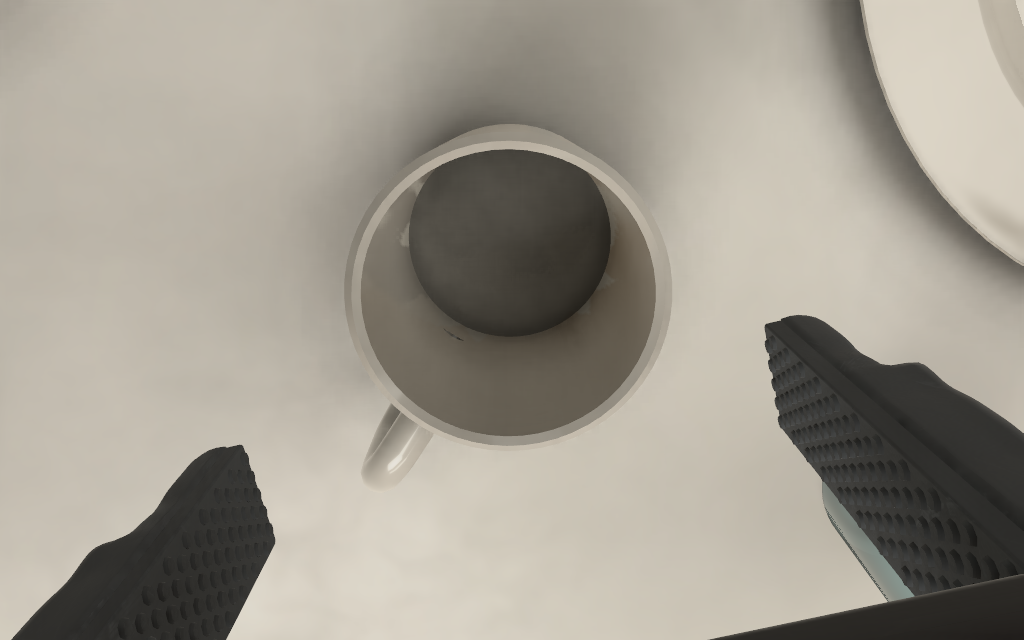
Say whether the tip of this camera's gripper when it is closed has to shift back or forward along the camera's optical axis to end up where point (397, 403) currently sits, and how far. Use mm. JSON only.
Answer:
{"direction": "forward", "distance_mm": 35}

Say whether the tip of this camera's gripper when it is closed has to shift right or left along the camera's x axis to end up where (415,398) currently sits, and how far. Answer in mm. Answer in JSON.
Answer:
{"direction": "left", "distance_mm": 25}

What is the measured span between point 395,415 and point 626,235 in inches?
3.69

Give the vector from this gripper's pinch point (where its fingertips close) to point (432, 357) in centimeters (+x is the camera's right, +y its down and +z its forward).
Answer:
(-2.3, -1.3, 7.2)

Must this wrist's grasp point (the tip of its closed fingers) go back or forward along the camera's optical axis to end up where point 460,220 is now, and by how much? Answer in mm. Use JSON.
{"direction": "forward", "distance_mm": 108}

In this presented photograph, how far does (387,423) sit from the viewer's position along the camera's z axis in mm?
277

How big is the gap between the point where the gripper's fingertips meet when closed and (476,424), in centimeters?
4.4

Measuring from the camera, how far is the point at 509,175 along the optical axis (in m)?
0.288

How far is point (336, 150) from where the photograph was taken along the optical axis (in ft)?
0.959

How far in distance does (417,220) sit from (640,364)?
108 millimetres

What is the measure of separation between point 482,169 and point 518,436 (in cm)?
10.4

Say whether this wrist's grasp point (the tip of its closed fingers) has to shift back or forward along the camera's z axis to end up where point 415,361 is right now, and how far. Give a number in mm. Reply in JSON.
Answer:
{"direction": "forward", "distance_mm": 59}

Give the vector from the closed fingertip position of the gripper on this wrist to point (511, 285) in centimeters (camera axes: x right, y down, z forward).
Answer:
(0.0, -3.6, 11.4)

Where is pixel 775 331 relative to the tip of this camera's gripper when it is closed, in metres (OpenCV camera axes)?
(0.052, -0.022, -0.013)

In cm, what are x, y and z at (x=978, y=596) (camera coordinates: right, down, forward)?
(3.7, 2.2, 6.9)

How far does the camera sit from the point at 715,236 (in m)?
0.300

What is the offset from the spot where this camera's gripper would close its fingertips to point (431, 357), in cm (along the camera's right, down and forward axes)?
(-2.4, -1.3, 7.2)

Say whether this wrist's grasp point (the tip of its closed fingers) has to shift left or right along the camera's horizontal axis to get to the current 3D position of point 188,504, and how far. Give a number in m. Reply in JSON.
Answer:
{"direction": "left", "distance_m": 0.059}

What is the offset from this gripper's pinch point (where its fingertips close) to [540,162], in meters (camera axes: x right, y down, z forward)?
(0.009, -0.076, 0.103)

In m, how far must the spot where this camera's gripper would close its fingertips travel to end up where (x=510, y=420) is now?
0.048
